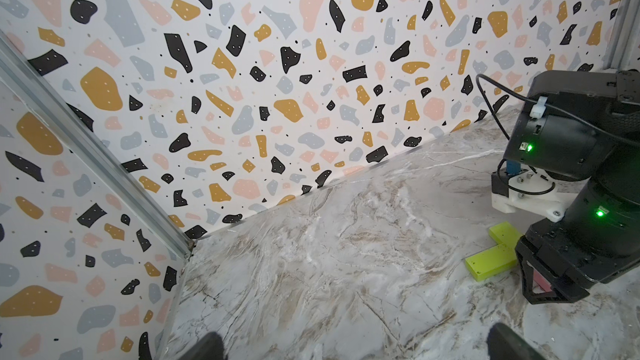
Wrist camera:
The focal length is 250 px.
need to line the fingers up with the lime green block @ <496, 259>, which way, left or right?
(A) left
(B) right
Answer: (B)
How far does the TCP still need to travel forward to reach the level of the lime green block @ <496, 259>?
(A) 20.6 centimeters
(B) 11.4 centimeters
(C) 3.5 centimeters
(D) 6.3 centimeters
Answer: (A)
